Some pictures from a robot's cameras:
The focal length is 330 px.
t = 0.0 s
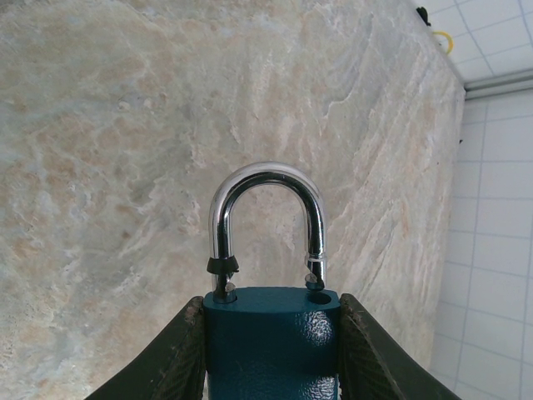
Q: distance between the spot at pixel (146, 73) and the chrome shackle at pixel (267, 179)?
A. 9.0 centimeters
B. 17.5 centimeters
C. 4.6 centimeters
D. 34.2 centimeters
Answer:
B
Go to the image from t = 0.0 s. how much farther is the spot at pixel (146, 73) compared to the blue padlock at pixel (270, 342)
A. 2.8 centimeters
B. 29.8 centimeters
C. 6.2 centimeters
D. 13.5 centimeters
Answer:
D
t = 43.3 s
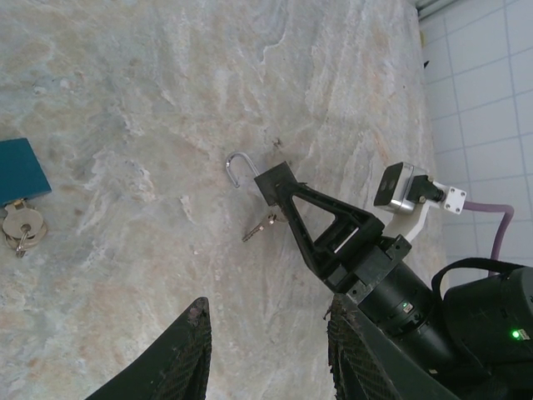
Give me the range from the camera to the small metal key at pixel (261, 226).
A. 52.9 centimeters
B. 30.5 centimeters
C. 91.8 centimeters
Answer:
B
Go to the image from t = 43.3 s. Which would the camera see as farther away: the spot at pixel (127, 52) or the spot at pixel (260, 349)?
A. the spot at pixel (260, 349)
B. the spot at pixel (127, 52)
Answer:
A
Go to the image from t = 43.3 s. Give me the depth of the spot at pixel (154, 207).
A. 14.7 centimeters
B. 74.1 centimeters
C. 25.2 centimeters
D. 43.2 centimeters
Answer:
C
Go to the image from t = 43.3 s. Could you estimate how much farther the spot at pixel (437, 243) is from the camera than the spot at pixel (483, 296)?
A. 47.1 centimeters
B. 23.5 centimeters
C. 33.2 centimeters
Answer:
C
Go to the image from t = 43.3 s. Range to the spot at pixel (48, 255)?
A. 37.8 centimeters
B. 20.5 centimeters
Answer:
B
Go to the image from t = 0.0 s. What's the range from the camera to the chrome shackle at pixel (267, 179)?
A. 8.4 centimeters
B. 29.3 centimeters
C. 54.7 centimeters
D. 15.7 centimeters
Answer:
A
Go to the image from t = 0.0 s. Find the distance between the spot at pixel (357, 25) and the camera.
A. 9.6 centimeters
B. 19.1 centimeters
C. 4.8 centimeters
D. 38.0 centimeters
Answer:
D
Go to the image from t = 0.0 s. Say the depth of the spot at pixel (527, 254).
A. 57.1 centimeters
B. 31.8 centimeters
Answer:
A
